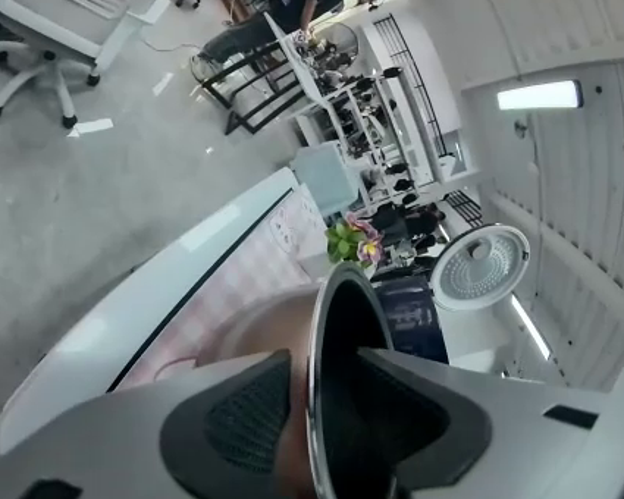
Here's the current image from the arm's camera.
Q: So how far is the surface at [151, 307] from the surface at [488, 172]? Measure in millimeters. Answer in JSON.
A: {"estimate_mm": 4521}
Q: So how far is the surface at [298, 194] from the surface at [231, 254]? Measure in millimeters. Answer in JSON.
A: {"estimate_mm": 295}
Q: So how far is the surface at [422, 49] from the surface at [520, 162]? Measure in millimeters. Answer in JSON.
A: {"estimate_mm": 2778}
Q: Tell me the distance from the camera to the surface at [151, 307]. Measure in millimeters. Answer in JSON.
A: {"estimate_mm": 162}
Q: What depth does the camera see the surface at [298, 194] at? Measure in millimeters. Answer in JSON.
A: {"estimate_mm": 520}
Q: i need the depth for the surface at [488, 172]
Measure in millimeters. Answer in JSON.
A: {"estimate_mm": 3090}
